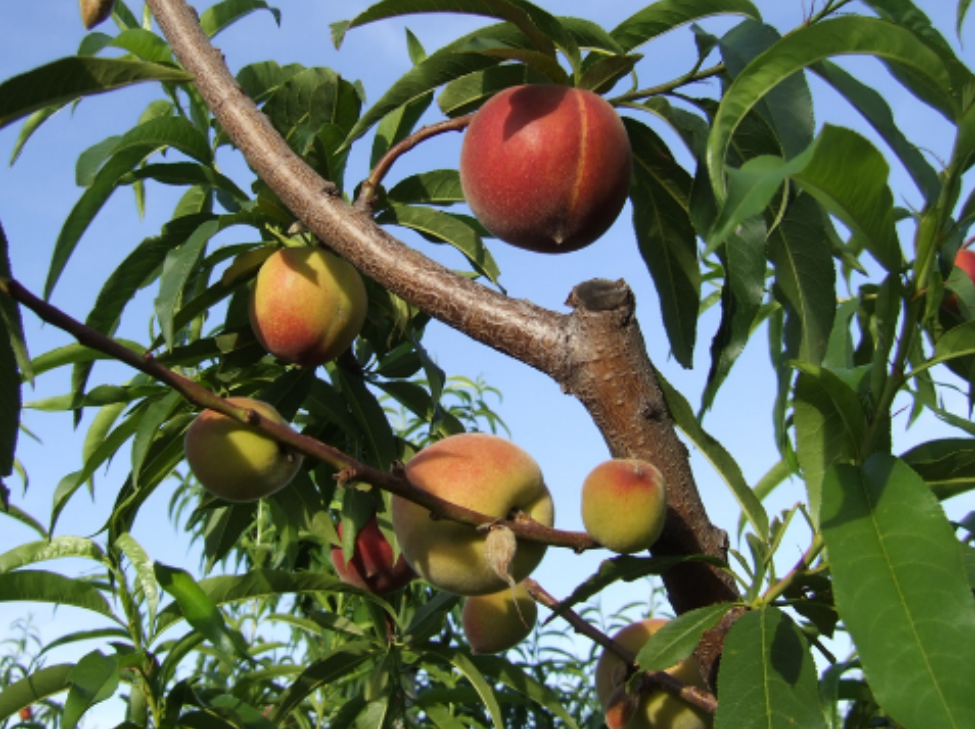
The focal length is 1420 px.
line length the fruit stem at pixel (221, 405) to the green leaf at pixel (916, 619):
250 millimetres
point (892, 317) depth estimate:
477 millimetres
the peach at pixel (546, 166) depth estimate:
567 millimetres
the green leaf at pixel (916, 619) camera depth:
404 millimetres
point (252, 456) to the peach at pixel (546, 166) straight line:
170 millimetres
